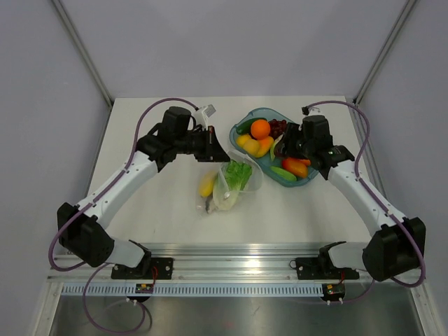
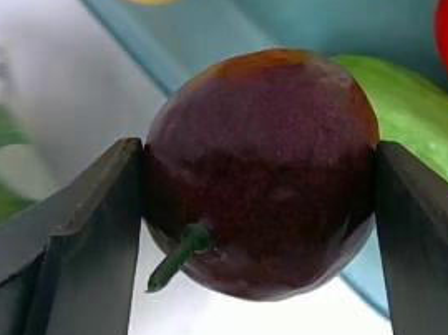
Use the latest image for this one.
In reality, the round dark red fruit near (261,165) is 48 mm wide.
